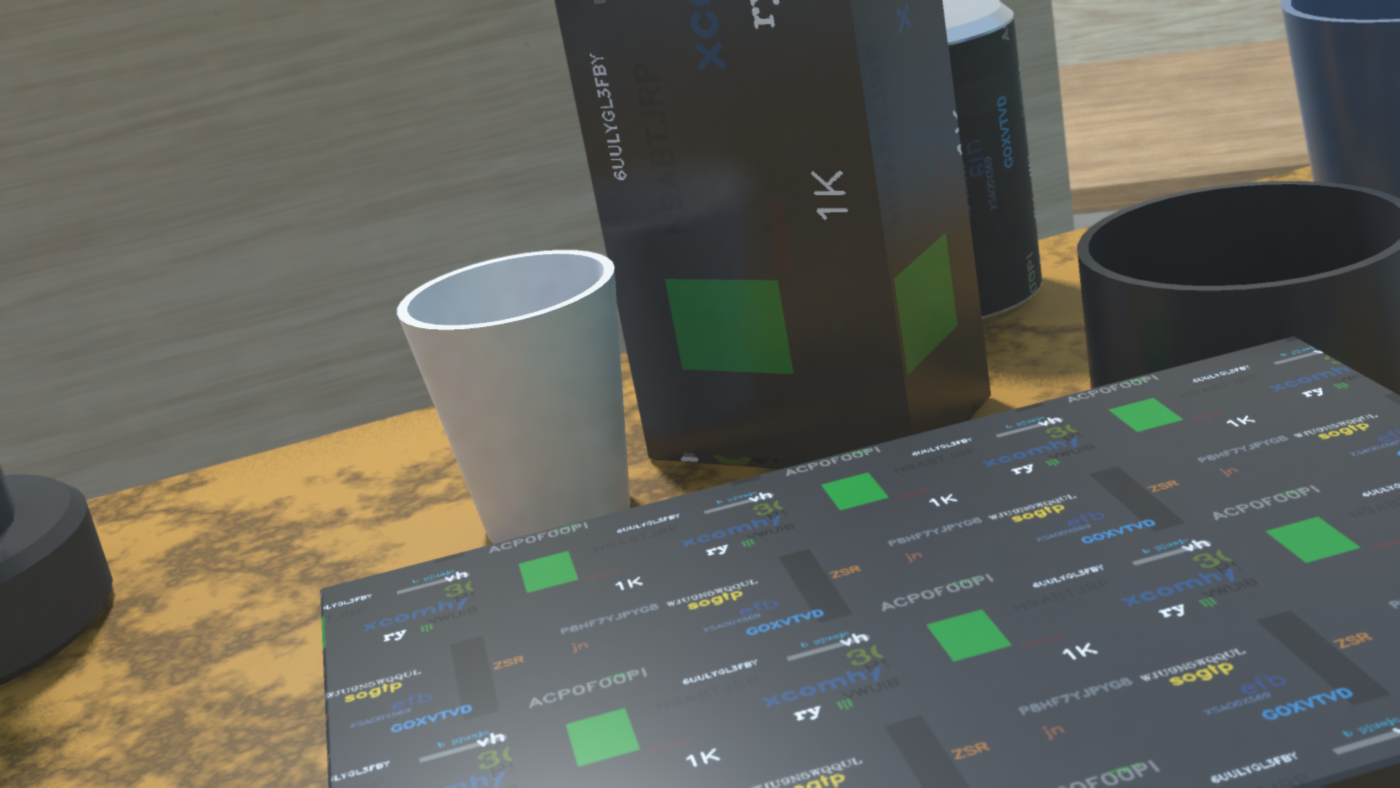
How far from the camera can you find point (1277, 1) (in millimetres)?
3103

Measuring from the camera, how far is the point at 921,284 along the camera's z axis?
0.523 metres

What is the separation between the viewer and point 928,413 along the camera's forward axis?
0.532 metres

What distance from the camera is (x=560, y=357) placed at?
501 millimetres

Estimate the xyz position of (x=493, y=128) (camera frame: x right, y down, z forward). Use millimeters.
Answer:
(-109, -140, 915)

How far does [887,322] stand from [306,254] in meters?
0.478

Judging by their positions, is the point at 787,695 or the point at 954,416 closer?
the point at 787,695

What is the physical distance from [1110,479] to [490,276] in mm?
252

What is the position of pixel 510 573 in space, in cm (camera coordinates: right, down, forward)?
(-4.0, 3.8, 36.3)

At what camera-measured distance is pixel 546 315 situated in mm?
493

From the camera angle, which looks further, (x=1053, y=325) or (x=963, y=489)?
(x=1053, y=325)

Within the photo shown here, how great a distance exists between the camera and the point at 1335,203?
478 mm

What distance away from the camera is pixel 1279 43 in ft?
5.615

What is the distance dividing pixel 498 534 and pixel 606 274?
0.087 meters

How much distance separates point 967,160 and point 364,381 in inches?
17.09

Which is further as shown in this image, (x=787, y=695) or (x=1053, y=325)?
(x=1053, y=325)

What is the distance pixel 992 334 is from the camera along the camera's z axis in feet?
2.060
